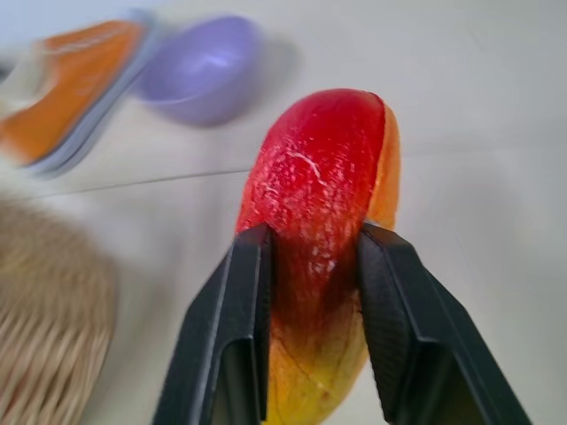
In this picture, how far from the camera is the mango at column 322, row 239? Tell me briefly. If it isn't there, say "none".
Maybe 8.5cm.
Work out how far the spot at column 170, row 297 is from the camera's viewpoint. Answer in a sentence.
It's roughly 24.5cm from the lens.
